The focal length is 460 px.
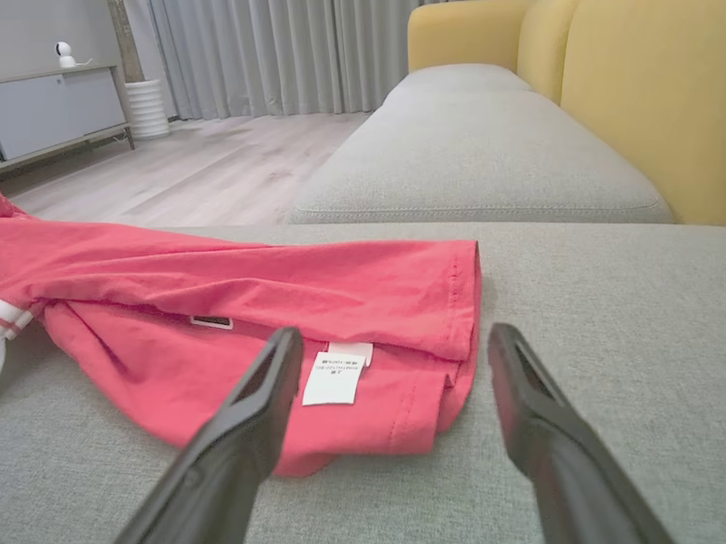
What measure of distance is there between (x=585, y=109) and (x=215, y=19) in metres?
3.413

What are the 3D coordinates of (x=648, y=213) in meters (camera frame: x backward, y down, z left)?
(-0.588, -0.077, -0.376)

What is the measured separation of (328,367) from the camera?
0.226m

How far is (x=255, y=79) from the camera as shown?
3842 millimetres

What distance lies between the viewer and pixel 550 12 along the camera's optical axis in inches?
65.18

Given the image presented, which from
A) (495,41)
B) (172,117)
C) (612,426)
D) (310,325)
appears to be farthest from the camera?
(172,117)

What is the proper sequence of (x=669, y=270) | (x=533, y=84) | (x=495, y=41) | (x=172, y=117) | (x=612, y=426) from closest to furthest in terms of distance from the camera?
(x=612, y=426), (x=669, y=270), (x=533, y=84), (x=495, y=41), (x=172, y=117)

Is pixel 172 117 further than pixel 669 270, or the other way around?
pixel 172 117

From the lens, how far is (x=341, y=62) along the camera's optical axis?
366.0cm

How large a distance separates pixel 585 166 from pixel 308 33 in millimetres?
3460

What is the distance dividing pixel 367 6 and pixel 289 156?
168.2 cm

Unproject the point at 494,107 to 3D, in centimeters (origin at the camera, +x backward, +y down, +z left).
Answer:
(-111.3, -39.5, -31.7)

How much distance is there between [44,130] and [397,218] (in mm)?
2446

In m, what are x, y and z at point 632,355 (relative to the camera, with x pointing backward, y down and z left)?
(-0.245, 0.047, -0.151)

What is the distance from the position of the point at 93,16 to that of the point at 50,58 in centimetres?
51.7

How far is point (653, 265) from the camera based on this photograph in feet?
1.111

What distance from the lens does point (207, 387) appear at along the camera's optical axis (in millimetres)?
238

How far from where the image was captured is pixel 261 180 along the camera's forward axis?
213.2cm

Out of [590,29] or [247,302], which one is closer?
[247,302]

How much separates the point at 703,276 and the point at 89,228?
1.486 ft

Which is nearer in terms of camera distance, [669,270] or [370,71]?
[669,270]

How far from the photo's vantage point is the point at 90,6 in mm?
3083

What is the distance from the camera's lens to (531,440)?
7.7 centimetres
